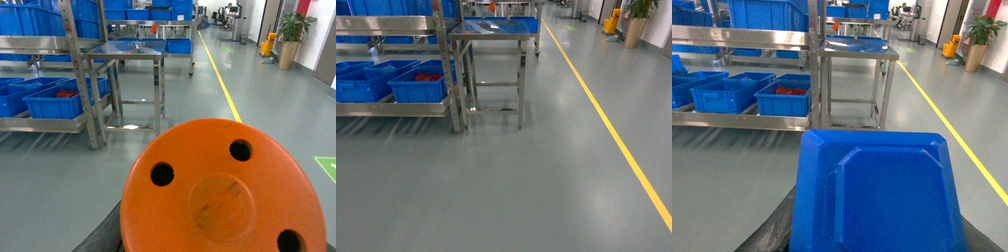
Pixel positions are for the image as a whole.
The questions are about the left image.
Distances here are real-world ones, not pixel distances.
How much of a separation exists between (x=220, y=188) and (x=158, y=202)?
0.072 ft

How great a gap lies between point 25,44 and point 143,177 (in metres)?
1.51

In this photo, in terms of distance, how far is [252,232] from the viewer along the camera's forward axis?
0.07 metres

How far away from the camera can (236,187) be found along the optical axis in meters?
0.07

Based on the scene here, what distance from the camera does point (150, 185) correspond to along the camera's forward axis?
0.246 feet

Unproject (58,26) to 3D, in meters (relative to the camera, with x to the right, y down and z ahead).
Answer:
(-0.745, -0.688, 1.377)

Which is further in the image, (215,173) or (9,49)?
(9,49)

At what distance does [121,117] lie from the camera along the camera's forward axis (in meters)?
2.35

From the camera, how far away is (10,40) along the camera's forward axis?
1210 millimetres

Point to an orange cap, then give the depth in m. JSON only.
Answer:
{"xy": [220, 194], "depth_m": 0.073}

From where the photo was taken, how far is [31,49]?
48.57 inches

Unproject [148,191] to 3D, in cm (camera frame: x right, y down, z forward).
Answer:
(-0.8, 2.1, 7.4)

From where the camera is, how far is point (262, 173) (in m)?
0.07

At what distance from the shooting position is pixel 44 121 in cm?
150.4

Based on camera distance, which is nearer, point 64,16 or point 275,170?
point 275,170

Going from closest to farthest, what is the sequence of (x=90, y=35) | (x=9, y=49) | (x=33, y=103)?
(x=9, y=49), (x=33, y=103), (x=90, y=35)

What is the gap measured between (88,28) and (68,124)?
82.3 cm
